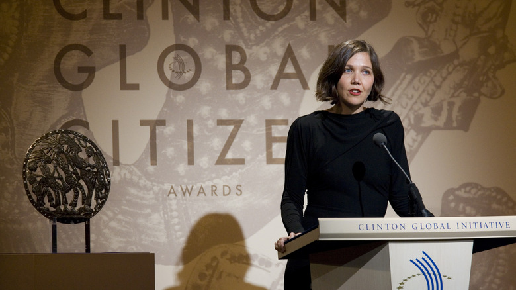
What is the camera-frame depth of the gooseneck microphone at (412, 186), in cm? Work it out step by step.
Edges: (375, 133), (424, 217)
Actual size across the view: about 32.5 cm
Apparent size = sqrt((424 - 375)^2 + (217 - 133)^2) = 97 px
Focal length: about 2450 px
Distance = focal length * actual size / apparent size = 2450 * 32.5 / 97 = 820.9 cm
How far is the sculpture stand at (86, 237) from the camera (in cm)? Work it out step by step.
Edges: (51, 236), (90, 236)
Actual size across the view: about 14.8 cm
Apparent size = 90 - 51 = 39 px
Distance = focal length * actual size / apparent size = 2450 * 14.8 / 39 = 929.7 cm
